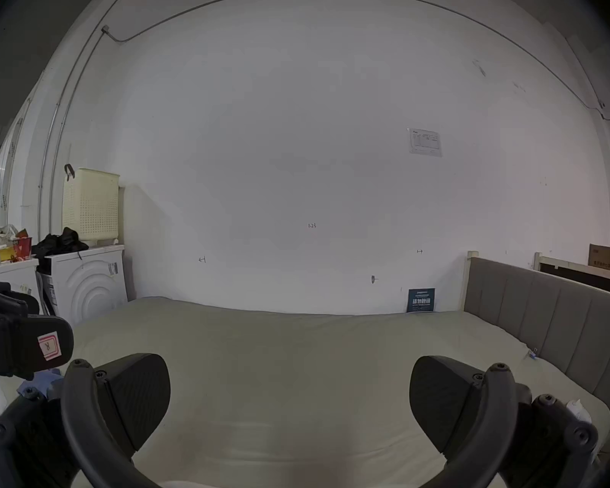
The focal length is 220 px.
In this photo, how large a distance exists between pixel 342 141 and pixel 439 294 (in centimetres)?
103.8

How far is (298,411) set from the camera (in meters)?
0.423

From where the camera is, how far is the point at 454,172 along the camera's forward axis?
1.067 m

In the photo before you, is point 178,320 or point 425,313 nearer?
point 178,320

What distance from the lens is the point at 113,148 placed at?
1.152 meters

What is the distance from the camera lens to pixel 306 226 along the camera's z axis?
3.711ft

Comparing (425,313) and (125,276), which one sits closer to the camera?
(425,313)

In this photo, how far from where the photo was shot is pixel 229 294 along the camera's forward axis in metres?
1.174

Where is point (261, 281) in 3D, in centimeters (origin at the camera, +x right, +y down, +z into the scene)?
(-24.0, 20.4, 116.0)

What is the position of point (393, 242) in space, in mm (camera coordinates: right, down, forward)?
(480, -11, 1116)

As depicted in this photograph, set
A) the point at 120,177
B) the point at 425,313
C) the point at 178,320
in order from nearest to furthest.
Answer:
1. the point at 178,320
2. the point at 425,313
3. the point at 120,177

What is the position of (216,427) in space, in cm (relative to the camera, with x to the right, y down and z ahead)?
(-19.3, 40.9, 33.9)

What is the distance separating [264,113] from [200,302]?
1189 millimetres

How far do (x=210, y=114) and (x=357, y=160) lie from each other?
3.033 feet

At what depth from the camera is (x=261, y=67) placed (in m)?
1.066

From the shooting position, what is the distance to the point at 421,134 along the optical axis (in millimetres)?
1062

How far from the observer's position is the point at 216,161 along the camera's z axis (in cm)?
112.8

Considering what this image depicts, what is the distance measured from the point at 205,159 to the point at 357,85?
101.2 cm

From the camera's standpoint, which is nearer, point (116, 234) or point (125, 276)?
point (116, 234)

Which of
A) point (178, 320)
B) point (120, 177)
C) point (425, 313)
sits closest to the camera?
point (178, 320)

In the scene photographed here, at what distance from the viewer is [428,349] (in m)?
0.677

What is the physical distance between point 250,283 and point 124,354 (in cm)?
74.7

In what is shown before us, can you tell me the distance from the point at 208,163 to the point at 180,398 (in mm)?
1165
